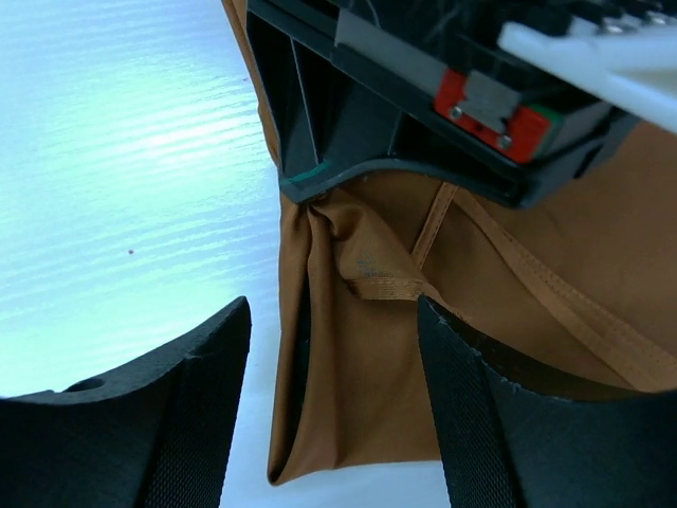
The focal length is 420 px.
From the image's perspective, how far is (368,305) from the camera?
19.3cm

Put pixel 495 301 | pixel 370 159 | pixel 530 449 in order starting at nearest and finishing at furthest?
pixel 530 449, pixel 370 159, pixel 495 301

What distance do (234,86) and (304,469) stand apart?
7.03 inches

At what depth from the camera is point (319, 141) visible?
0.460 feet

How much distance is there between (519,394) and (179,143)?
0.178 metres

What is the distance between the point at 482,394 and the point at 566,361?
14.8 centimetres

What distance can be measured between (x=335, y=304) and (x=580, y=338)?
12.5 centimetres

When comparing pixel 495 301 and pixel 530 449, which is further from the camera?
pixel 495 301

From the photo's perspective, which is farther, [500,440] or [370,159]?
[370,159]

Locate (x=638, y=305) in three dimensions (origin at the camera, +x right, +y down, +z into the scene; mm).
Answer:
(152, 25, 206)

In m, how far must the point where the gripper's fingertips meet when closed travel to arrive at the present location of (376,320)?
0.052

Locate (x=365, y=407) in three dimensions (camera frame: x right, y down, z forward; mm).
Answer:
(14, 72, 195)

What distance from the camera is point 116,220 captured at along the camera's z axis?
19.0 centimetres

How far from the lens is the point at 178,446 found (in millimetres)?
85

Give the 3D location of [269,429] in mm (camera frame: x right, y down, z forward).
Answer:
(-32, 83, 196)

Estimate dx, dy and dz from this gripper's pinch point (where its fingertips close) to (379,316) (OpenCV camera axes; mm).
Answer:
(22, 8, 46)

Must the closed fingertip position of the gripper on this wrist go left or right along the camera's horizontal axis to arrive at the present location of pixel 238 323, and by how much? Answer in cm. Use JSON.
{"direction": "left", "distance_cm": 3.0}

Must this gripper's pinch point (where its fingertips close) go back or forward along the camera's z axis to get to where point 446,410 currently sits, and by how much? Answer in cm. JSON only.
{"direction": "back", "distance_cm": 3.7}

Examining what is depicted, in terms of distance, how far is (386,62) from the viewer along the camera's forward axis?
0.079 metres

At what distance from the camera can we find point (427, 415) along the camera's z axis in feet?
0.653

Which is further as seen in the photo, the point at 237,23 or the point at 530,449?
the point at 237,23

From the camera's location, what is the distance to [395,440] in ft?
0.648

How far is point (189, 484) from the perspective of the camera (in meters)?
0.091

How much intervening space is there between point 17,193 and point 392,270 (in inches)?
6.81

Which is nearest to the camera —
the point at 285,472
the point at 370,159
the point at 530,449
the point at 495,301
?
the point at 530,449

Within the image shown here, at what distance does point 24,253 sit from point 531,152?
213 millimetres

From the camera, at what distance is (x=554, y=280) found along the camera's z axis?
20.3cm
